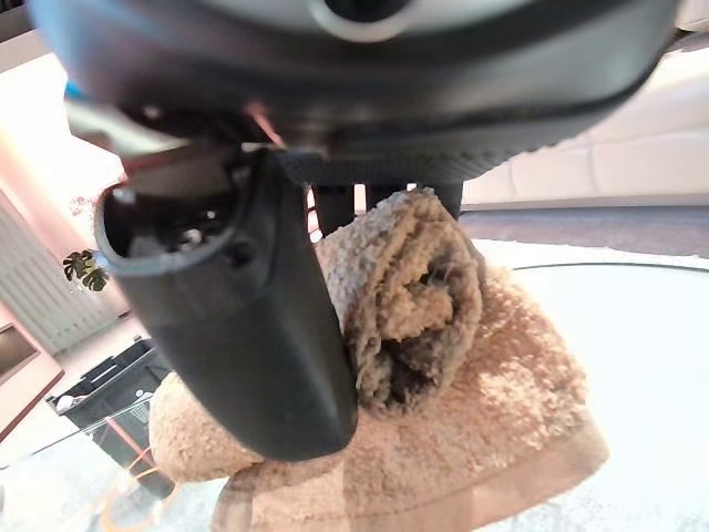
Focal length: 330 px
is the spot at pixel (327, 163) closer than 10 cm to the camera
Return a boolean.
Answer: True
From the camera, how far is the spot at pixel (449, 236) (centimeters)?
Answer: About 8.1 cm
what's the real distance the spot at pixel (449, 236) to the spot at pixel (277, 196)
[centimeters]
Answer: About 4.2 cm
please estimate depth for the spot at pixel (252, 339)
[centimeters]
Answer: About 7.2 cm
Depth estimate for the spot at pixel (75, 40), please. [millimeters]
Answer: About 45 mm
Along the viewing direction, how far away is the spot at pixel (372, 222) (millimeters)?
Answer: About 87 mm
